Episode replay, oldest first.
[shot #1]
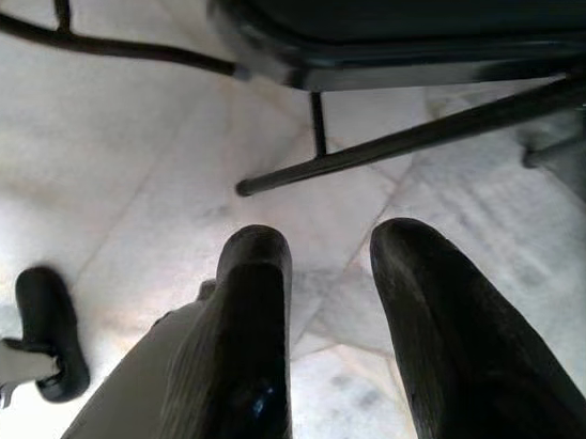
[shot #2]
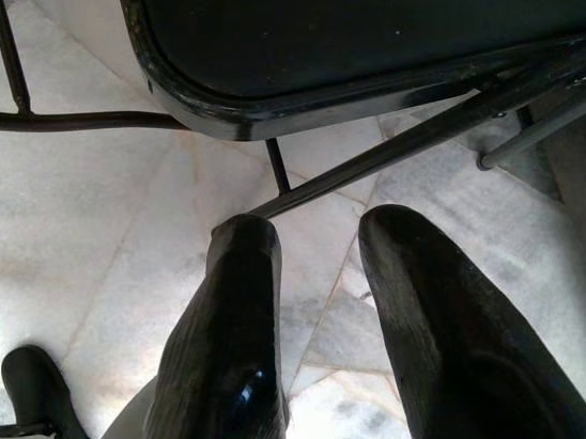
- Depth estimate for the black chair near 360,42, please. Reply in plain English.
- It's roughly 0.214 metres from the lens.
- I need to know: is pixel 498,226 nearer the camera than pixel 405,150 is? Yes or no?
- No
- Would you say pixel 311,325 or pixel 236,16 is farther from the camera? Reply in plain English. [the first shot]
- The farther one is pixel 311,325.
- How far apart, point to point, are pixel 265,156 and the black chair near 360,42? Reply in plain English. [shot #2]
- They're about 0.447 metres apart.
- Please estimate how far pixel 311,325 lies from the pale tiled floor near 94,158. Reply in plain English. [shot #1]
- That's roughly 0.404 metres.
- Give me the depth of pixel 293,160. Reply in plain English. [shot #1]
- It's 0.623 metres away.
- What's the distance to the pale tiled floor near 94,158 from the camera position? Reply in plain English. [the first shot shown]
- Depth: 0.608 metres.
